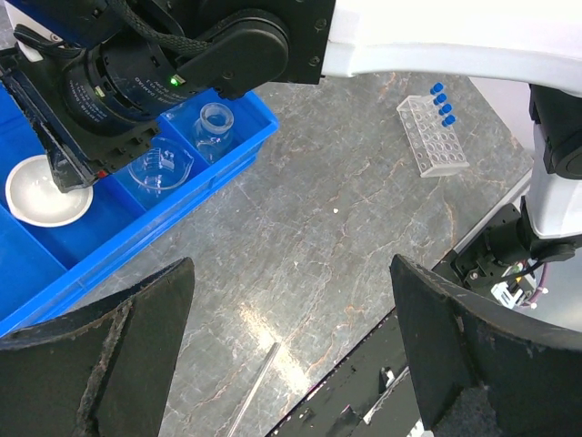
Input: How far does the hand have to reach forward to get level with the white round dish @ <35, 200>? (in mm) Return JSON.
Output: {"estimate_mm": 144}
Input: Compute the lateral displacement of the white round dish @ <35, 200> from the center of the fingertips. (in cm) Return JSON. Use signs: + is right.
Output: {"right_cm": -24.3}
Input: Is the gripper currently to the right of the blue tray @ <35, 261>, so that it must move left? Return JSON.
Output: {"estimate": true}
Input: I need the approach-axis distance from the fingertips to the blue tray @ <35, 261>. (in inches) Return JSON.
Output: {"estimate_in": 4.1}
